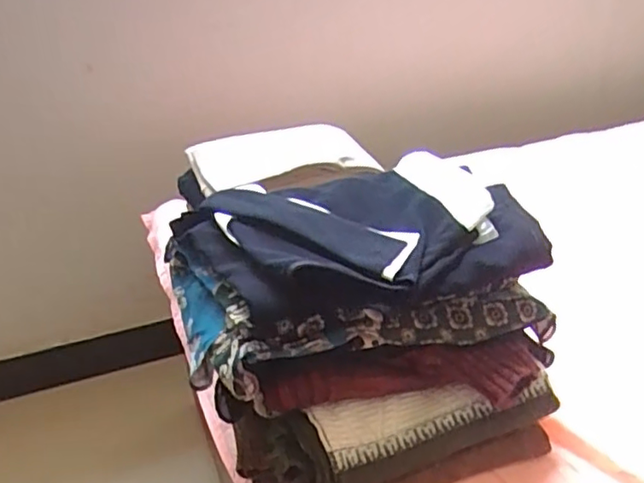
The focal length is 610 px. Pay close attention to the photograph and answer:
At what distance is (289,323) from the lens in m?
0.459

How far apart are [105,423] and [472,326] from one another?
3.534 ft

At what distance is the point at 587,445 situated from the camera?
1.821ft

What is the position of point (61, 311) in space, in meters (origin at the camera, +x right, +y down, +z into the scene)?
(-0.537, 0.145, 1.253)

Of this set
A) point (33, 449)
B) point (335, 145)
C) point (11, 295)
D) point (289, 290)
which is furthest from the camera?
point (33, 449)

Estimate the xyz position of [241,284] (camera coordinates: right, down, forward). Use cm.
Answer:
(-6.4, 3.4, 48.4)

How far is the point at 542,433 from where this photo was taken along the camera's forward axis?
0.554 m

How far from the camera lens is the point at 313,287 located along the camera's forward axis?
1.478 feet

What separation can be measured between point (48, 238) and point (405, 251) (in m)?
0.794

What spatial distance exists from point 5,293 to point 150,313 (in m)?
0.286

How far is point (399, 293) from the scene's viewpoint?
467 millimetres

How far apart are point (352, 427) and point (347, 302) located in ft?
0.372

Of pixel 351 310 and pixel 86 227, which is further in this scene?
pixel 86 227

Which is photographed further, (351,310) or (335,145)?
(335,145)

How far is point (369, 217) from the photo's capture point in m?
0.557

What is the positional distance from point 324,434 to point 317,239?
156 mm

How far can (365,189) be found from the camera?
23.94 inches

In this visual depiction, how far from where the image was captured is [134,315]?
4.312 feet

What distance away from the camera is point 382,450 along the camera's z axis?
497 mm

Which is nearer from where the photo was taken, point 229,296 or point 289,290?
point 289,290

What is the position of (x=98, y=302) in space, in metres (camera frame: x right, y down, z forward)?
(-0.462, 0.126, 1.257)

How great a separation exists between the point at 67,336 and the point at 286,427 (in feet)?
3.191

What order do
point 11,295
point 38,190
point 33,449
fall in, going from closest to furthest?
point 38,190 < point 11,295 < point 33,449
